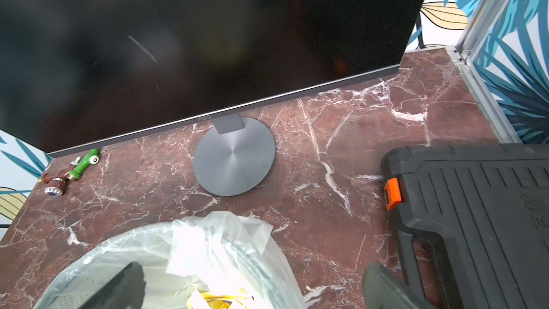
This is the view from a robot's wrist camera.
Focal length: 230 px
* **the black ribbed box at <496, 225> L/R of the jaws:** right
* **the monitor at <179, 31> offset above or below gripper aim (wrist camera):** 8cm up
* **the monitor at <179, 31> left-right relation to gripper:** left
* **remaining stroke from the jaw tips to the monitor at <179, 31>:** 22cm
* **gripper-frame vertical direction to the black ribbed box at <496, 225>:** down
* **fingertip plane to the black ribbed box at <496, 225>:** 16cm
